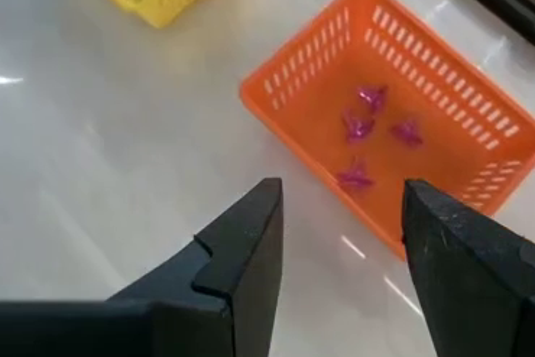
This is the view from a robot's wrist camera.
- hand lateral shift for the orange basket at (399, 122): 0.051 metres right
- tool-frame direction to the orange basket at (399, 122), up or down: down
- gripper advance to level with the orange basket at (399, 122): 0.210 metres
